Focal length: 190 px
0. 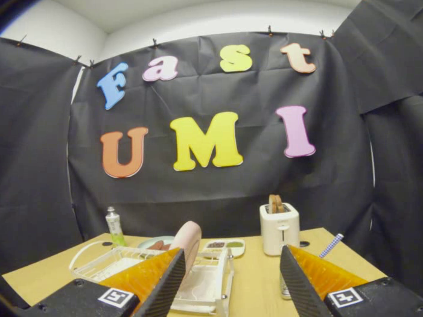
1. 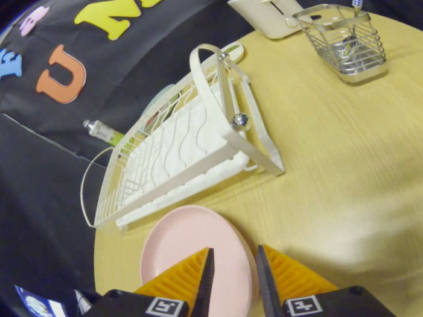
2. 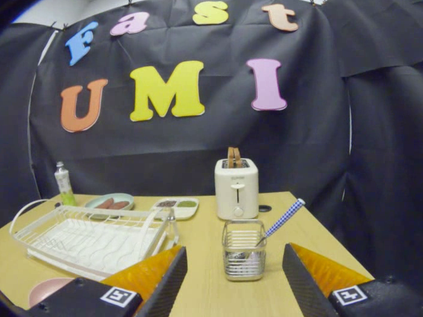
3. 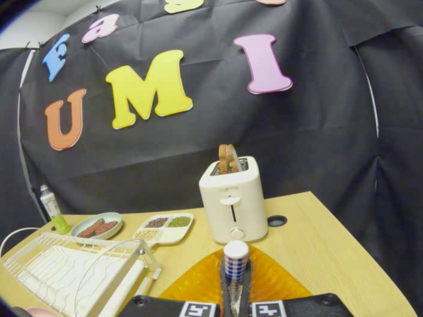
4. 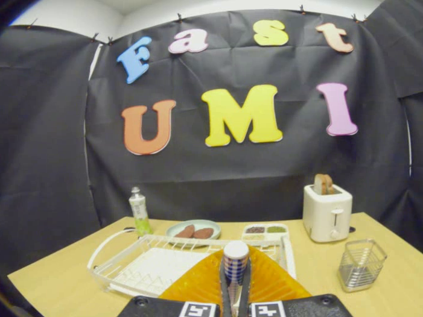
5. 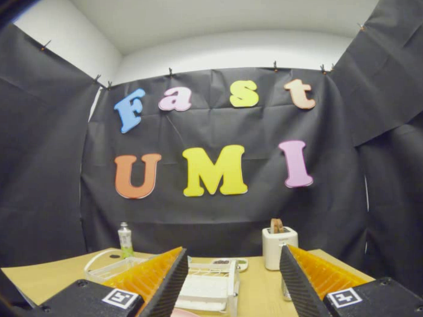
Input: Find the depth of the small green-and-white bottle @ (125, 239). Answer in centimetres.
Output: 71 centimetres
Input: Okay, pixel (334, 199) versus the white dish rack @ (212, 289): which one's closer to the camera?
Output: The white dish rack @ (212, 289)
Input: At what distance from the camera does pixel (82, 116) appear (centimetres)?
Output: 117 centimetres
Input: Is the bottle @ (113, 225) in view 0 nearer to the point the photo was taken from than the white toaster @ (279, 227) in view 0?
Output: No
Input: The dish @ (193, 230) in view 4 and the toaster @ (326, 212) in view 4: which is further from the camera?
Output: The dish
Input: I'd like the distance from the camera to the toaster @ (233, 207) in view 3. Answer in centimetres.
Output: 36 centimetres
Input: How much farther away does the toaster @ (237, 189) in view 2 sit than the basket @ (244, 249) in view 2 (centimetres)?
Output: 23 centimetres
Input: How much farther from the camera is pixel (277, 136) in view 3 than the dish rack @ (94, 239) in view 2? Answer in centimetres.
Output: 27 centimetres
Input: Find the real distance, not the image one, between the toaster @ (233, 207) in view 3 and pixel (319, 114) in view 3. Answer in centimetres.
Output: 54 centimetres
